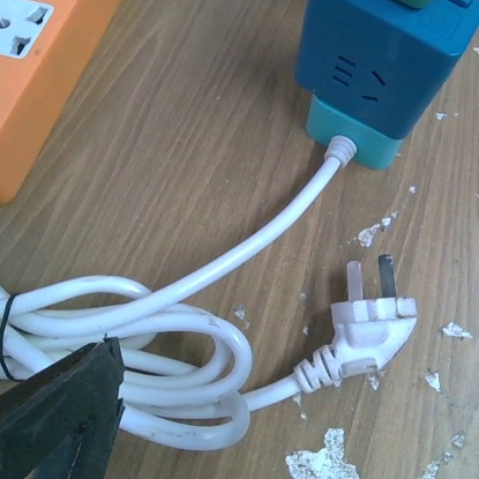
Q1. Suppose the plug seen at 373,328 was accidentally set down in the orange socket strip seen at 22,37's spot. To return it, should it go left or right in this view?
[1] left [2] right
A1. 2

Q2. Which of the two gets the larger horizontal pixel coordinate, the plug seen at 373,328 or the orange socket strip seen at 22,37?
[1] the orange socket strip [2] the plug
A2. 2

